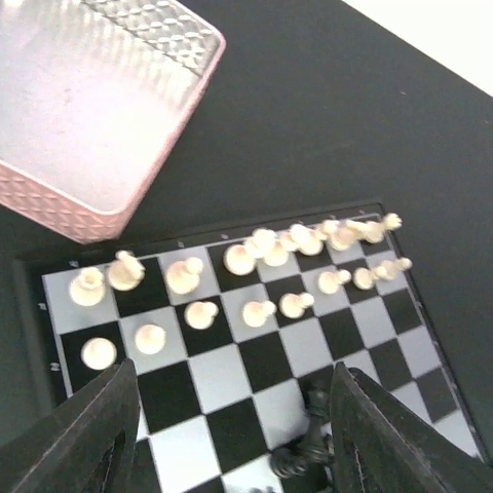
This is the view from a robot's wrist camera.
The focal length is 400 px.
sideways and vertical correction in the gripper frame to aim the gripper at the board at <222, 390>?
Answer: left 0.009 meters and down 0.101 meters
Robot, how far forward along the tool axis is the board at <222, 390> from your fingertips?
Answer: 0.100 meters
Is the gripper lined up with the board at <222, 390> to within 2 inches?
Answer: no
